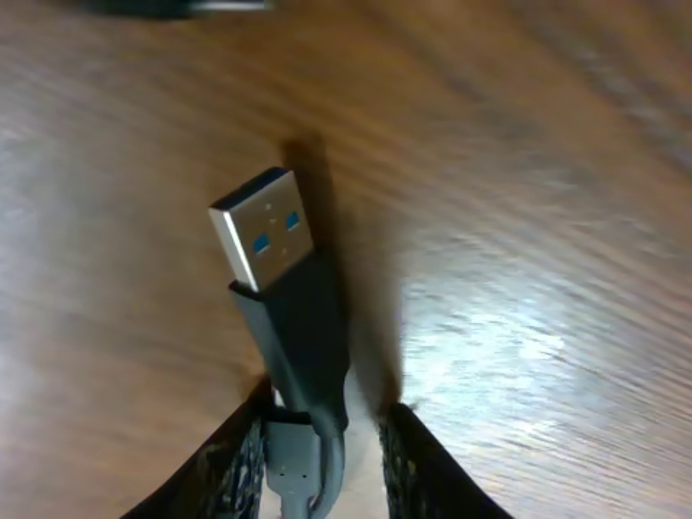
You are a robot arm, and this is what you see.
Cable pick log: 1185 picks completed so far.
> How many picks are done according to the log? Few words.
1185 picks
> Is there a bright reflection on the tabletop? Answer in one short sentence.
Yes, there's a bright glare on the right side of the table.
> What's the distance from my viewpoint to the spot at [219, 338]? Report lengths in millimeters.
I'd say 84 mm.
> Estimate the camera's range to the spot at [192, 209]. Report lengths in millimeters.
I'd estimate 70 mm.
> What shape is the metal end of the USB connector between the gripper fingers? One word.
Rectangular
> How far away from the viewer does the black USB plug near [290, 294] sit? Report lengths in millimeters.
71 mm.
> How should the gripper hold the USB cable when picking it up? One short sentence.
Grip it by the black plastic housing, and avoid bending the cord sharply.
